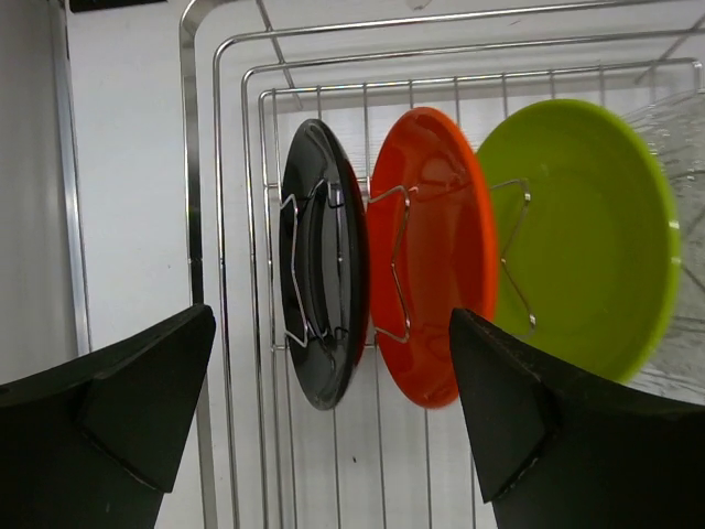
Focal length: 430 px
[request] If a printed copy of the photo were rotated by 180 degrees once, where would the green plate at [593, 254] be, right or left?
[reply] left
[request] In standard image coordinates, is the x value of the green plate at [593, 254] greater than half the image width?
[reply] yes
